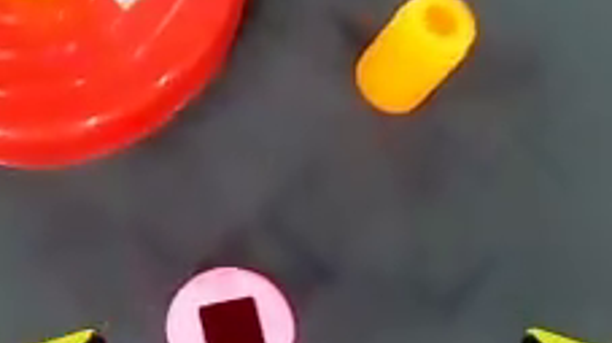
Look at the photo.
Which way, right or left, is the correct direction to pan the camera to centre the small orange plastic cylinder located at (424, 44)?
right
If the gripper is at the image centre, which way, left or right, must it move in the image to reach the small orange plastic cylinder located at (424, 44)?
right
